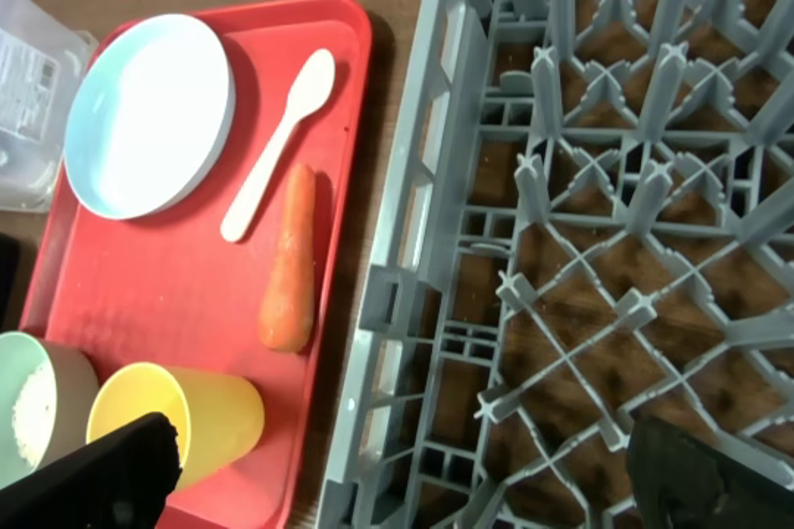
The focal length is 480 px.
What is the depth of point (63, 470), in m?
0.067
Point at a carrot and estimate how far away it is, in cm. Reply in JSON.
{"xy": [285, 313], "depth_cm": 30.1}
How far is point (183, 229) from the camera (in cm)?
38.6
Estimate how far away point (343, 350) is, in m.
0.317
